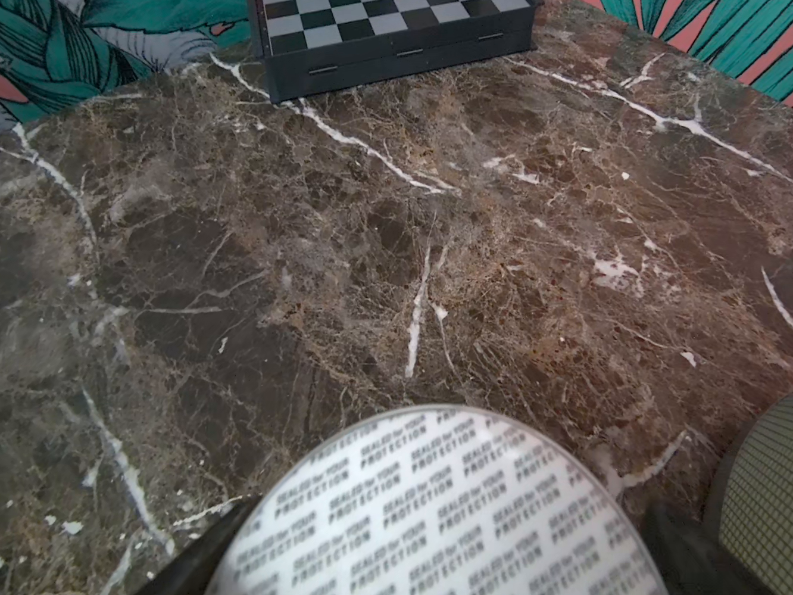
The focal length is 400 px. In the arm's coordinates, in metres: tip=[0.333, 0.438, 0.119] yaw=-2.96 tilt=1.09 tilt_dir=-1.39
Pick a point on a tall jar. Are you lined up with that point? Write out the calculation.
Tall jar: at (429, 532)
Going straight down, the gripper lands at: (453, 520)
Offset right in the picture ~ -0.005 m
Offset up in the picture ~ -0.005 m
Picture right, in the arm's axes = (cos(yaw), sin(yaw)) = (cos(-2.96), sin(-2.96)) = (-0.984, -0.181)
Picture up, in the arm's axes = (-sin(yaw), cos(yaw)) = (0.181, -0.984)
Move = offset right * picture right + offset up * picture up = -0.005 * (-0.984, -0.181) + (-0.005) * (0.181, -0.984) = (0.004, 0.006) m
Goal = tip + move = (0.333, 0.438) + (0.004, 0.006) = (0.337, 0.444) m
Distance to move = sqrt(0.004**2 + 0.006**2) = 0.007 m
Lined up (within 0.02 m)? 0.007 < 0.02, so yes
